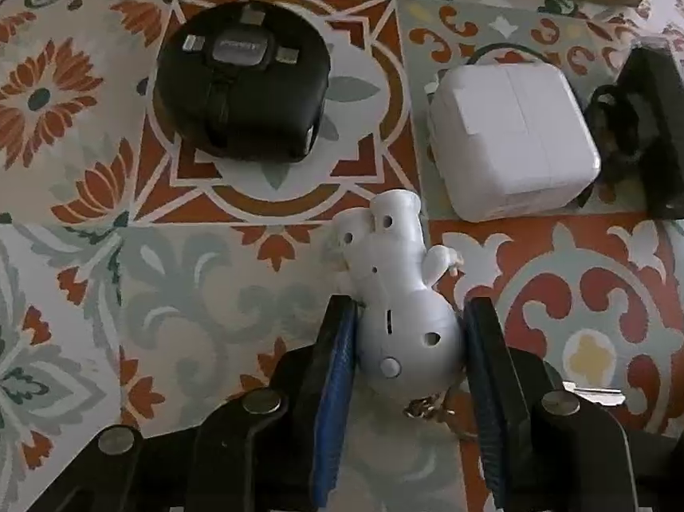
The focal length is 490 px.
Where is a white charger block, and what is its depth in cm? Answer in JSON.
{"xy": [515, 148], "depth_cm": 13.6}
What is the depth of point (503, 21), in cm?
20.1
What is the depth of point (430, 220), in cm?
15.2
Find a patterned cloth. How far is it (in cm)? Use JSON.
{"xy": [45, 271], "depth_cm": 11.7}
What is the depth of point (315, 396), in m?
0.08
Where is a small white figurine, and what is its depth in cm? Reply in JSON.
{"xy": [408, 335], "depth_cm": 10.7}
